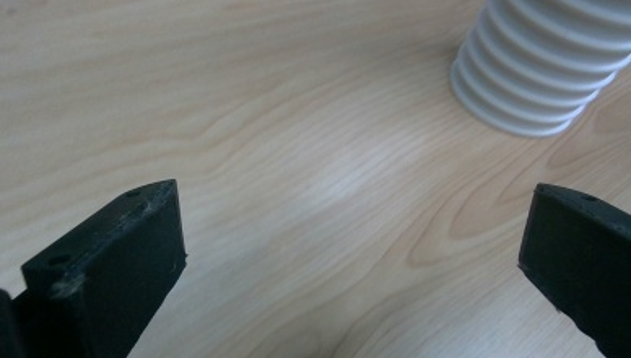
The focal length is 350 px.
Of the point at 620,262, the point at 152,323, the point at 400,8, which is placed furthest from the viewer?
the point at 400,8

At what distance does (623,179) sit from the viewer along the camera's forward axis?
0.211 meters

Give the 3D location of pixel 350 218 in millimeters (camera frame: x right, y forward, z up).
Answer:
(17, 175, -20)

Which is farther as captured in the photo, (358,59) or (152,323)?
(358,59)

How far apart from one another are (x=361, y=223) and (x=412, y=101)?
10.0 cm

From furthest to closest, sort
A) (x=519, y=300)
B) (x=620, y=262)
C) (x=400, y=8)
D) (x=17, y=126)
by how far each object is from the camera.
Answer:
(x=400, y=8) > (x=17, y=126) > (x=519, y=300) > (x=620, y=262)

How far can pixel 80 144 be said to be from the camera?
18.4 cm

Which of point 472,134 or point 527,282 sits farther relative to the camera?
point 472,134

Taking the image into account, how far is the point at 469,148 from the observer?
211mm

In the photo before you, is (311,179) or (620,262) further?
(311,179)

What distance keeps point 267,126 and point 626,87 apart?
0.909 ft

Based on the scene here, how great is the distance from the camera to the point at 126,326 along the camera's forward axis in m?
0.066

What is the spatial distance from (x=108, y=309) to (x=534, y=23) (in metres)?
0.220

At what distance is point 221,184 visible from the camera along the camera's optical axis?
0.587ft

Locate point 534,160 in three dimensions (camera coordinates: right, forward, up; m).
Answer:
(0.133, 0.212, 0.011)

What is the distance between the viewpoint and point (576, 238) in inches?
2.92

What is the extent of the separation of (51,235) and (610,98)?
35.9 centimetres

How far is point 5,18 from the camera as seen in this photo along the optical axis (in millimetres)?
236

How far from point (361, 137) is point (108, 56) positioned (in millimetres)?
169

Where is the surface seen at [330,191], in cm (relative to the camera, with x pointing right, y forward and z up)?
(0.8, 18.4, -0.6)

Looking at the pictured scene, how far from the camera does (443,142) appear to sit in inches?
8.34

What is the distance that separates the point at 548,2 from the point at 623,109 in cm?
13.5

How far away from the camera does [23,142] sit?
180mm
